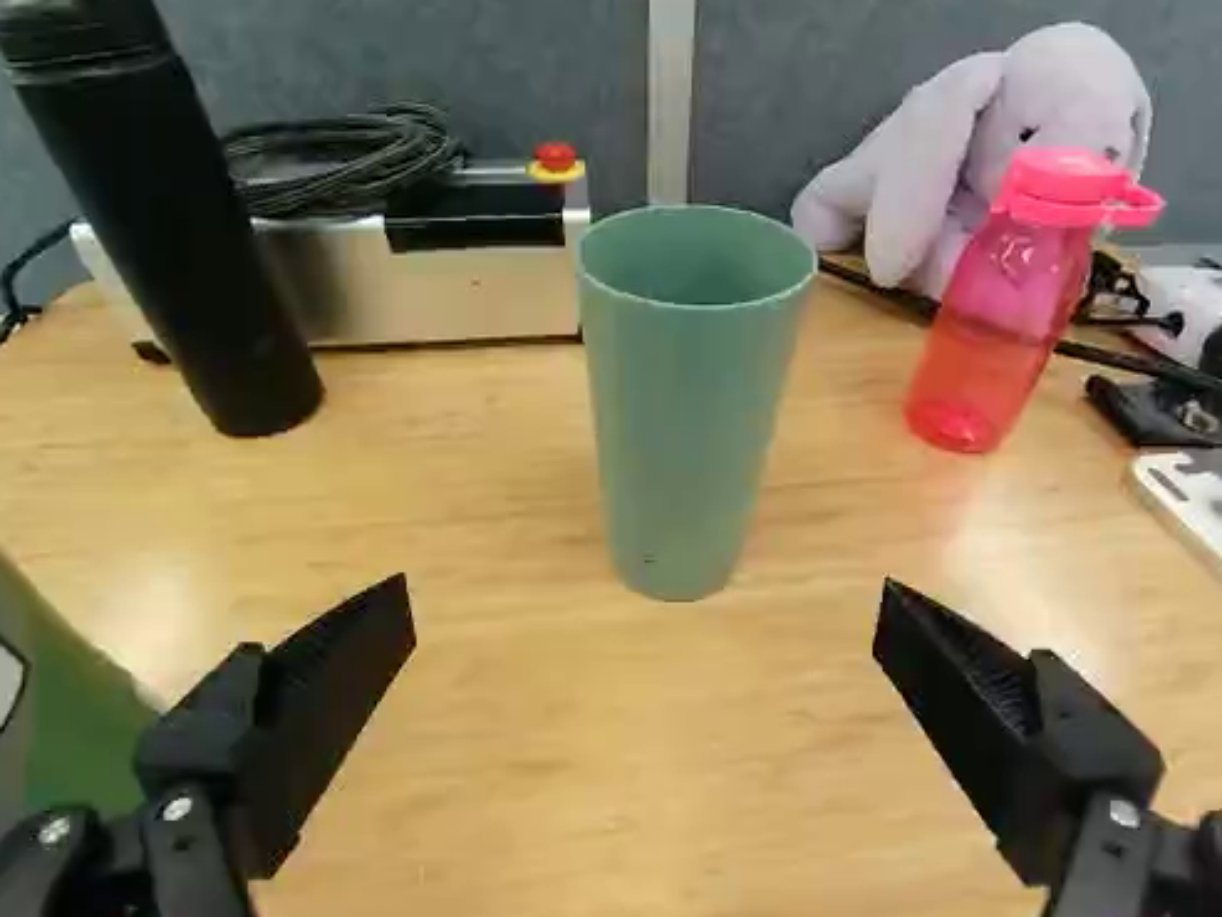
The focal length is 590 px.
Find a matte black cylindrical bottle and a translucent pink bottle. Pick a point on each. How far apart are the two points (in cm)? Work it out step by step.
Matte black cylindrical bottle: pixel (169, 211), depth ≈ 30.5 cm
Translucent pink bottle: pixel (1010, 323), depth ≈ 32.8 cm
Gap in the image plane ≈ 45.6 cm
Depth gap = 32.8 - 30.5 = 2.3 cm
Distance = sqrt(gap in the image plane^2 + depth gap^2) = sqrt(45.6^2 + 2.3^2) = 45.7 cm
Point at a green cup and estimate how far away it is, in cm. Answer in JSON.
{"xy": [687, 412], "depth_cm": 21.4}
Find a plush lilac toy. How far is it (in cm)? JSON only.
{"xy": [1047, 110], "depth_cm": 39.0}
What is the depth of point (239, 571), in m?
0.312
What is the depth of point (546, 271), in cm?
44.6
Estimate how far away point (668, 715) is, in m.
0.259
